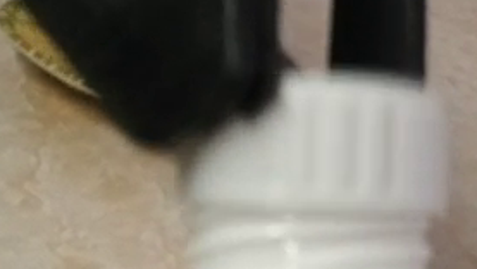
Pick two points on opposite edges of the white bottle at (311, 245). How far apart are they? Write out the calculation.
Real span ≈ 2.4 cm
Edge pixels: (190, 245), (427, 245)
Span in pixels = 427 - 190 = 237 px
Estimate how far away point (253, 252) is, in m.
0.08
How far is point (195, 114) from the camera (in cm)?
8.1
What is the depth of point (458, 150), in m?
0.60
